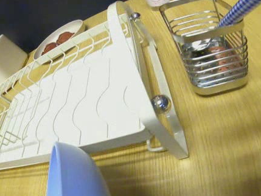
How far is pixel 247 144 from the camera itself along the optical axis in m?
0.172

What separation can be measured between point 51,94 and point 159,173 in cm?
29.6

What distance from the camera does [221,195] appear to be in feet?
0.498

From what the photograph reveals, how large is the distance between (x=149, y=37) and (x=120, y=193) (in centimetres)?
27.2

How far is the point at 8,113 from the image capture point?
0.443m

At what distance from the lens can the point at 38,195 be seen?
0.809ft

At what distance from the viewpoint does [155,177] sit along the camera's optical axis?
19.5 cm

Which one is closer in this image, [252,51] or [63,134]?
[252,51]

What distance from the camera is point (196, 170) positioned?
0.180 m

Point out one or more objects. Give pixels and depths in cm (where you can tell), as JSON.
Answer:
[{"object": "white dish rack", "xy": [72, 104], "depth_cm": 34.2}, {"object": "wire basket", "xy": [212, 61]}, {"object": "checked-handled spoon", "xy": [246, 3]}]

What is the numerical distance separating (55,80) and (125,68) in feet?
1.100

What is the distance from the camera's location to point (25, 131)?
35.9 centimetres

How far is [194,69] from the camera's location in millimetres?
204

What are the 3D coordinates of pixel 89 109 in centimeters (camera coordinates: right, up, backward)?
(-6.6, -2.1, -31.6)

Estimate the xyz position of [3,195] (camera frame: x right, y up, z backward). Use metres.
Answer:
(-0.243, -0.210, -0.283)

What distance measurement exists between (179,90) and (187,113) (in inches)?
1.69

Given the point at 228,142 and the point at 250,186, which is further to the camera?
the point at 228,142

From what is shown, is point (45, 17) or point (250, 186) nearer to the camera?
point (250, 186)
